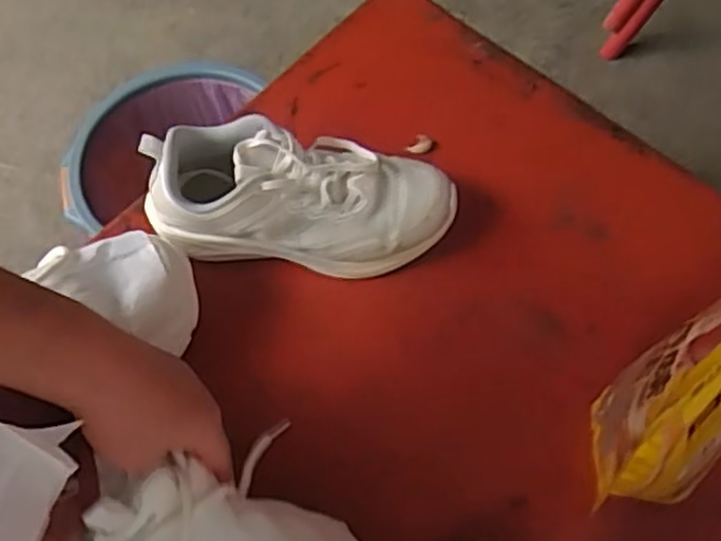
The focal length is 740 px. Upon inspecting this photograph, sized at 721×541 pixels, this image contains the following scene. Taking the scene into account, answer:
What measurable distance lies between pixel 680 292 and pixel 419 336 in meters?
0.200

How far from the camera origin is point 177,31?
133.1cm

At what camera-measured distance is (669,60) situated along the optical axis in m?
1.269

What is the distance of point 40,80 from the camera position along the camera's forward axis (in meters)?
1.252

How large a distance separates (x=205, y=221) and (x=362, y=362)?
0.541 feet

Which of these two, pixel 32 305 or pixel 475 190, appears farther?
pixel 475 190

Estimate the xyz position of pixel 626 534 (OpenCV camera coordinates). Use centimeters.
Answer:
(18.4, 18.2, 52.1)

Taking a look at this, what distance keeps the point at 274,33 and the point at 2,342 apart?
1.095 metres

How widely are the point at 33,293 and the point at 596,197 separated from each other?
0.448m

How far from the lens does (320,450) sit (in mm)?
553

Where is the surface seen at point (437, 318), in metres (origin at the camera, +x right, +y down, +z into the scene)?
(0.061, 0.038, 0.595)

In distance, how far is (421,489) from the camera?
53.7cm

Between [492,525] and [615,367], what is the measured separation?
5.89 inches

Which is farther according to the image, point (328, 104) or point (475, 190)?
point (328, 104)

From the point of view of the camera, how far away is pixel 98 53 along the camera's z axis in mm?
1254

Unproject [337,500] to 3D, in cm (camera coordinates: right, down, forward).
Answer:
(-1.7, 16.6, 53.6)

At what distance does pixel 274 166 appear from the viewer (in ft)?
1.878

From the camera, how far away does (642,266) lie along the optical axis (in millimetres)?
591

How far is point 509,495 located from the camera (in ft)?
1.731

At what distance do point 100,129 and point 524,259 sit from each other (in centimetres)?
55.6

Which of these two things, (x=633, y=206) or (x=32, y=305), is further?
(x=633, y=206)

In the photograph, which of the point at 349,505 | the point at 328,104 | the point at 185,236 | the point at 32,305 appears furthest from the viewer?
the point at 328,104

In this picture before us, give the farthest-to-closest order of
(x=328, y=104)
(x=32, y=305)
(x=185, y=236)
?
1. (x=328, y=104)
2. (x=185, y=236)
3. (x=32, y=305)
